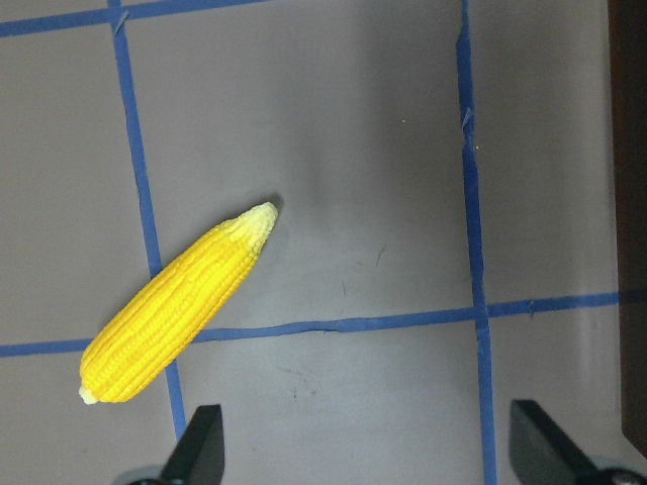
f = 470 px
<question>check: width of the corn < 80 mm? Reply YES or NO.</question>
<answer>YES</answer>
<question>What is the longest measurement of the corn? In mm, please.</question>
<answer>about 197 mm</answer>
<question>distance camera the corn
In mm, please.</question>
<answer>about 319 mm</answer>
